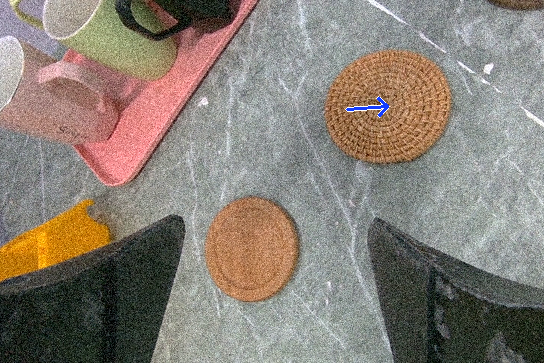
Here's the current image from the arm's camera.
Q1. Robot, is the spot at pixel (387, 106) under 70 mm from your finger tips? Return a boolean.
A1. false

